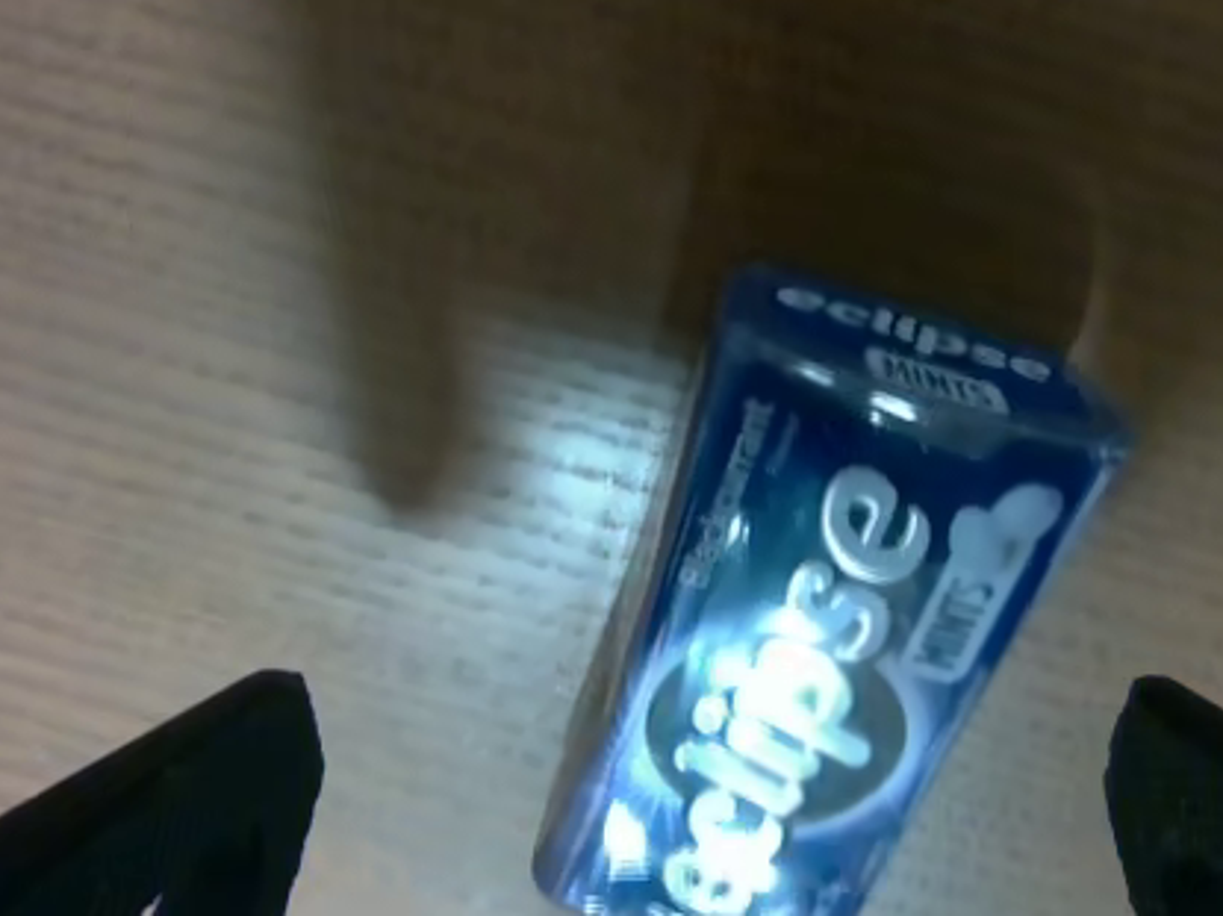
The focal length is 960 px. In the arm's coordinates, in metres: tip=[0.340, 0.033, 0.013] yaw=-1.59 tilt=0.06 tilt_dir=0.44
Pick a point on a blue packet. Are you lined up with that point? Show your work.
Blue packet: at (906, 446)
Where the gripper would land: (696, 714)
Error right in the picture ≈ 0.017 m
Error up in the picture ≈ 0.030 m
Picture right, in the arm's axes = (cos(yaw), sin(yaw)) = (cos(-1.59), sin(-1.59)) = (-0.019, -1.000)
Picture up, in the arm's axes = (-sin(yaw), cos(yaw)) = (1.000, -0.019)
Move = error right × picture right + error up × picture up = 0.017 × (-0.019, -1.000) + 0.030 × (1.000, -0.019) = (0.030, -0.018) m
Goal = tip + move = (0.340, 0.033) + (0.030, -0.018) = (0.370, 0.015) m
Distance to move = √(0.030² + (-0.018)²) = 0.035 m
Lined up (within 0.02 m)? 0.035 ≥ 0.02, so no
